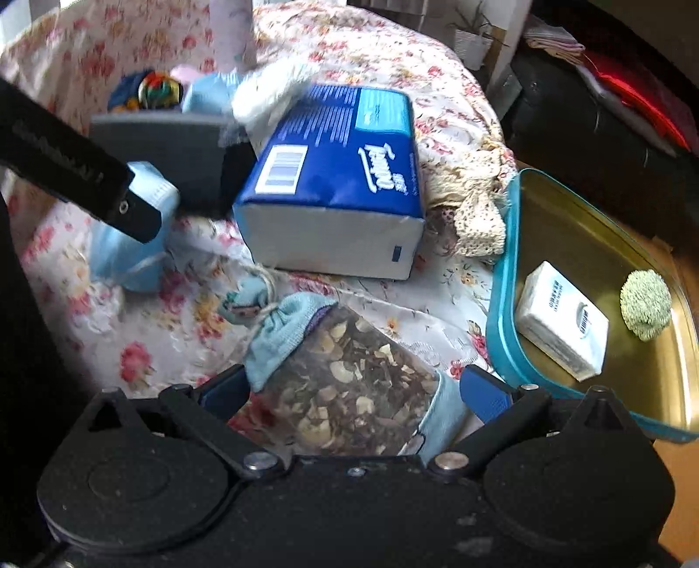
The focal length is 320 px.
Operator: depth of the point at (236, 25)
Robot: 0.310 metres
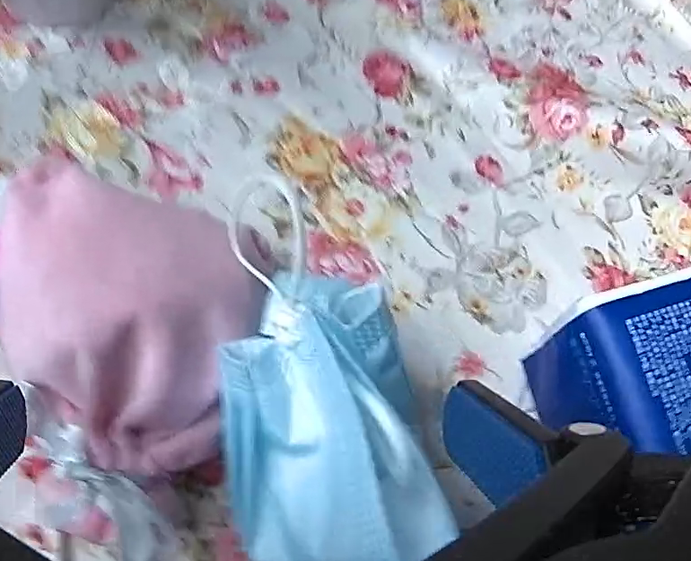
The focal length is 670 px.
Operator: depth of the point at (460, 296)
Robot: 0.242 metres
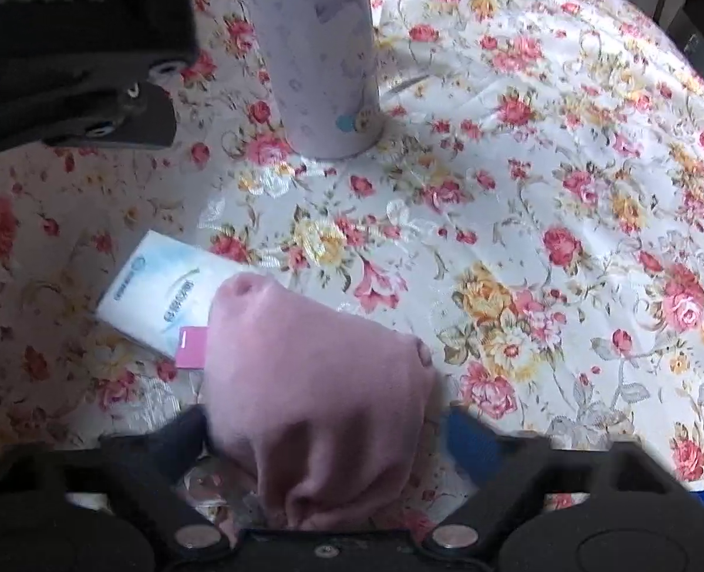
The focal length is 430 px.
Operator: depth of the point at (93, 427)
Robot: 0.178 metres
